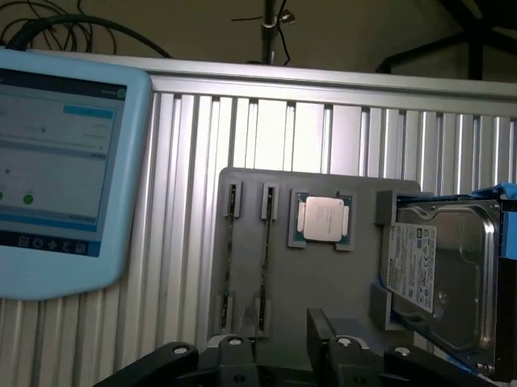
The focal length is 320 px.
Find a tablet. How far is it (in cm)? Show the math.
Pixel: (74, 113)
Edges: (75, 60), (75, 293)
Size in pixels = 293 - 60 = 233 px
Real size ≈ 21.8 cm
Distance from the camera = focal length × real size / size in pixels = 320 × 21.8 / 233 = 29.9 cm
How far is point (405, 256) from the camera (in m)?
0.265
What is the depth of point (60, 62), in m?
0.298
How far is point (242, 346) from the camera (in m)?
0.102
